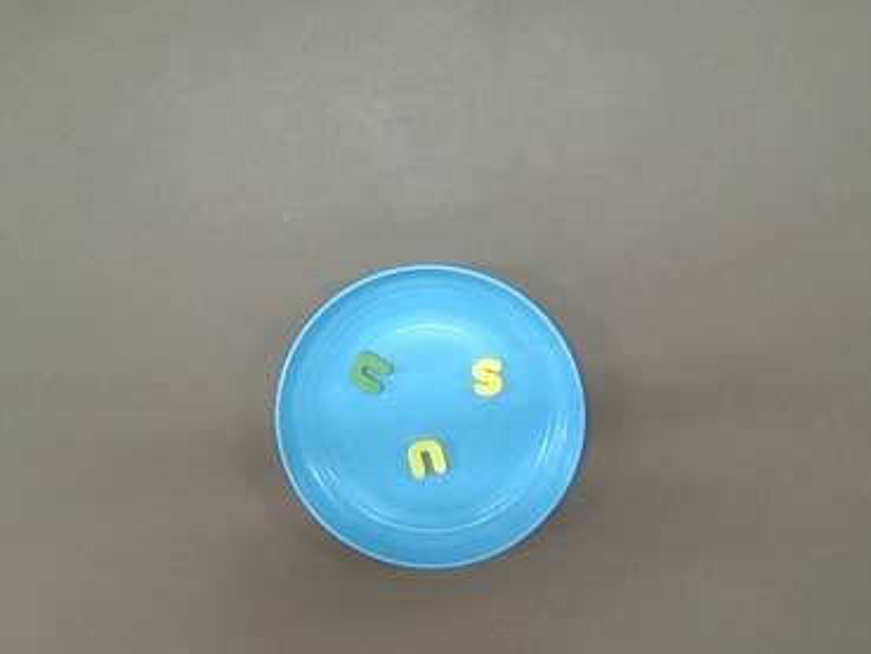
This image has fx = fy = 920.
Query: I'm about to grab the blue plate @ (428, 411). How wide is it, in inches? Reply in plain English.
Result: The blue plate @ (428, 411) is roughly 7.7 inches across.
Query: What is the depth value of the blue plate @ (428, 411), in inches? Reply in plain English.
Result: In this image, the depth of the blue plate @ (428, 411) is roughly 23.7 inches.
